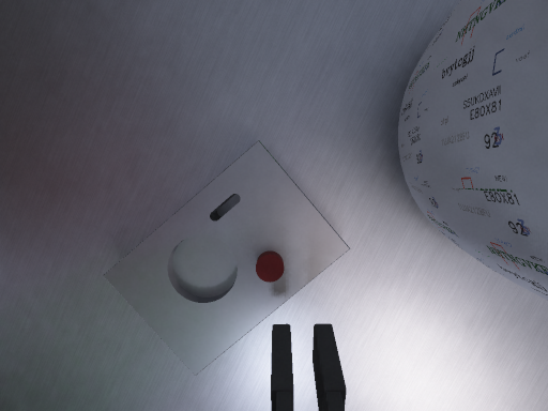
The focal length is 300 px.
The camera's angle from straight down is 5°.
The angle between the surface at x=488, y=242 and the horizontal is 87°.
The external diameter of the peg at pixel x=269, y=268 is 0.016 m.
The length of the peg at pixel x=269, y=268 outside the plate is 0.008 m.
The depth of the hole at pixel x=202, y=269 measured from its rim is 0.008 m.
